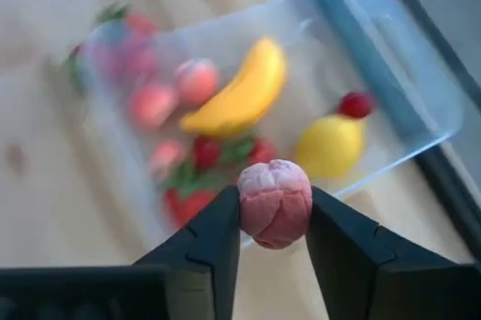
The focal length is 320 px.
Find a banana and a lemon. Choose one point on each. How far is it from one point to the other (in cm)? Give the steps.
Banana: at (234, 109), depth: about 22.0 cm
Lemon: at (331, 143), depth: about 21.6 cm
Offset in the image plane: about 7.1 cm
Depth offset = 22.0 - 21.6 = 0.4 cm
Total distance = sqrt(offset in the image plane^2 + depth offset^2) = sqrt(7.1^2 + 0.4^2) = 7.1 cm
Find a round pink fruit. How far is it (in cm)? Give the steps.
Position in the image: (198, 72)
Edge pixels: (193, 59), (201, 104)
Size in the image = sqrt((201 - 193)^2 + (104 - 59)^2) = 46 px
Actual size: about 3.2 cm
Depth = focal length * actual size / size in the image = 320 * 3.2 / 46 = 22.3 cm
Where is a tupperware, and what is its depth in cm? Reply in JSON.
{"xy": [341, 25], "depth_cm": 25.6}
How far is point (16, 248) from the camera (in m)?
0.203
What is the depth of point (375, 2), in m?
0.217
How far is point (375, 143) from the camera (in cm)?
26.6
